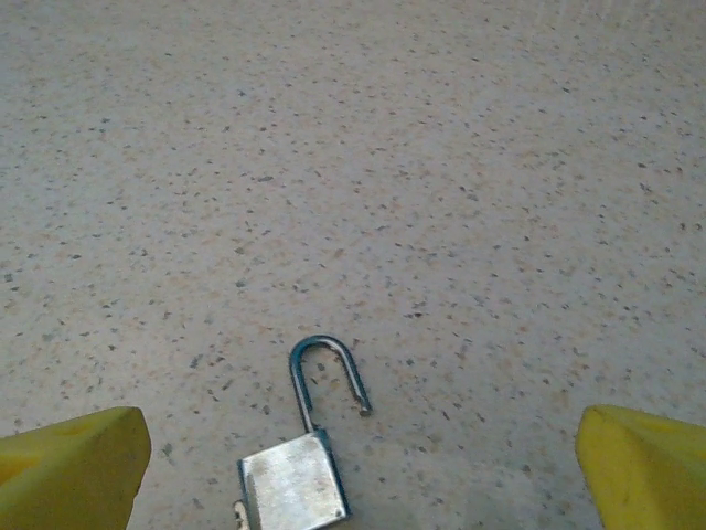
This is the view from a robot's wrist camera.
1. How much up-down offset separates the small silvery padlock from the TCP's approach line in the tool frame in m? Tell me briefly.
You need 0.043 m down.
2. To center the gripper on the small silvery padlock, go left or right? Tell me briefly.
Left, I think.
